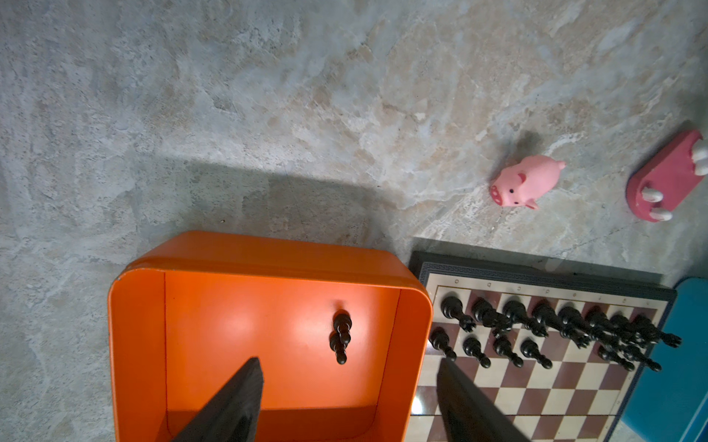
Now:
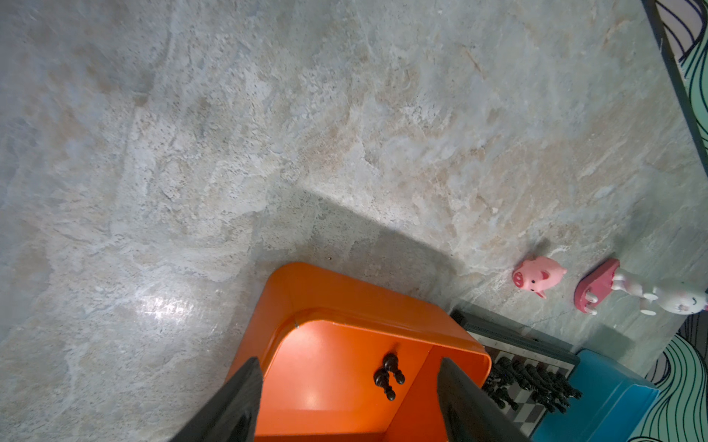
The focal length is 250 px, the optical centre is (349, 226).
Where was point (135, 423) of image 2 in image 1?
[105, 400]
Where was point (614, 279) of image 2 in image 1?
[695, 159]
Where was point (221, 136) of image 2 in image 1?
[68, 129]
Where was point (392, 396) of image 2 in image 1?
[342, 359]
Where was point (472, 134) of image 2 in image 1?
[341, 34]
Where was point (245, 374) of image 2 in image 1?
on the gripper
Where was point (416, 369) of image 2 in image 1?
[387, 330]
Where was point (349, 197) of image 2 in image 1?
[216, 152]
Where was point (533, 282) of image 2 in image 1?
[512, 191]
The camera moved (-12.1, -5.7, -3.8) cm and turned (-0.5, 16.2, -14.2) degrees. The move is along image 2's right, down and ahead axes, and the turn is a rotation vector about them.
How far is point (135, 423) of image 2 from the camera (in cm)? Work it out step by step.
Same point in image 1: (105, 400)
Lens distortion: small, but non-square pixels can throw off triangulation
Depth by eye ≈ 17.2 cm
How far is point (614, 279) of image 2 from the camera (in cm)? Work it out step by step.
Same point in image 1: (695, 159)
Lens distortion: small
Corrected for the turn = (695, 159) rotated by (0.5, -16.2, 14.2) degrees = (548, 232)
Disparity in x = 548 − 614 = -66 px
Pixels from centre = 548 − 349 = 199 px
Depth = (focal length × move right − pixels from centre × move ahead) / disparity = (250 × (-12.1) − 199 × (-3.8)) / (-66) = (-3025 − (-756.2)) / (-66) = -2268.8 / (-66) = 34.4 cm
